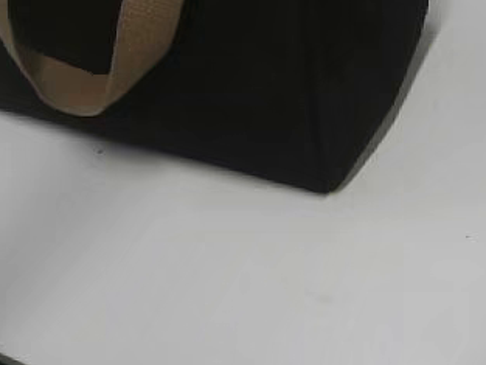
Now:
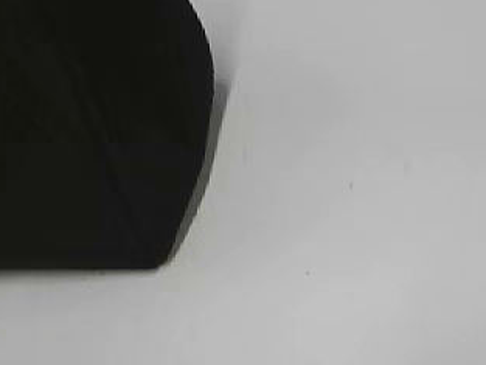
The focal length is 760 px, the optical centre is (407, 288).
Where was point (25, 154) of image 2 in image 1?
[240, 58]
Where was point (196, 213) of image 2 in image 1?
[375, 150]
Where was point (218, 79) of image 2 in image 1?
[428, 22]
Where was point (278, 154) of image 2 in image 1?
[468, 111]
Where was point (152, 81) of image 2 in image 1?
[371, 12]
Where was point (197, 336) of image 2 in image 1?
[349, 269]
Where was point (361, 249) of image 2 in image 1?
out of view
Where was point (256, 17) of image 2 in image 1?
out of view
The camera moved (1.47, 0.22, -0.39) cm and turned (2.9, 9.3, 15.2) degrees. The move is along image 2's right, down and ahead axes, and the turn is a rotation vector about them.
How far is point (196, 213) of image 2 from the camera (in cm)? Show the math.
Match in image 1: (375, 150)
Lens distortion: small
Corrected for the turn = (375, 150) rotated by (-2.9, -9.3, -15.2) degrees = (221, 216)
Disparity in x = 221 - 196 = 25 px
Pixels from centre = 221 - 407 = -186 px
Depth = (focal length * move right - pixels from centre * move ahead) / disparity = (760 * 1.47 - (-186) * (-0.39)) / 25 = (1117.2 - 72.54) / 25 = 1044.66 / 25 = 41.8 cm
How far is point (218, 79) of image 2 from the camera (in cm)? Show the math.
Match in image 1: (428, 22)
Lens distortion: small
Corrected for the turn = (428, 22) rotated by (-2.9, -9.3, -15.2) degrees = (240, 80)
Disparity in x = 240 - 218 = 22 px
Pixels from centre = 240 - 407 = -167 px
Depth = (focal length * move right - pixels from centre * move ahead) / disparity = (760 * 1.47 - (-167) * (-0.39)) / 22 = (1117.2 - 65.13) / 22 = 1052.07 / 22 = 47.8 cm
